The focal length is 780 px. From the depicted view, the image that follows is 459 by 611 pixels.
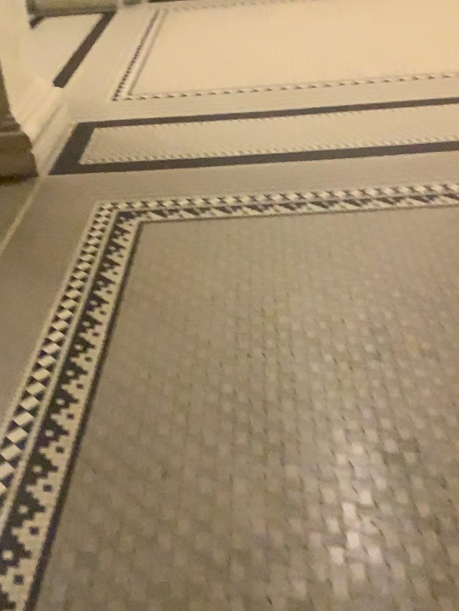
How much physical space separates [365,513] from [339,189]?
5.50ft

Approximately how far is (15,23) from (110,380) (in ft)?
7.16

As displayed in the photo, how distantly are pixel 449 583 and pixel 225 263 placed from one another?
4.51ft

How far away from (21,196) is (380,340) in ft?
5.70

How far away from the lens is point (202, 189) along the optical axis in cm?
317

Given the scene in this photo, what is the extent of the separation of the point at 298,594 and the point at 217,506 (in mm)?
282

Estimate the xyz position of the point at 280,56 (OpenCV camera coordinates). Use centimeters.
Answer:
(31, -152, 470)

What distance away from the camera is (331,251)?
8.72ft

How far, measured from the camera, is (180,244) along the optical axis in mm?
2764

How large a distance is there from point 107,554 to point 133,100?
308 cm

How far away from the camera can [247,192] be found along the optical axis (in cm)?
311

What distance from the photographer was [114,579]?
158 cm

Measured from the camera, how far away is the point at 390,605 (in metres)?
1.49

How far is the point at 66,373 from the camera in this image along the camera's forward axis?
2164 mm

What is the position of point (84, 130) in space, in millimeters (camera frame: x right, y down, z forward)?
(-729, -884, 3892)

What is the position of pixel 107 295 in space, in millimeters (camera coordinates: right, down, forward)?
(-392, -30, 2492)

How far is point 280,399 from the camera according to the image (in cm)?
202

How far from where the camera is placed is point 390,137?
3527 mm
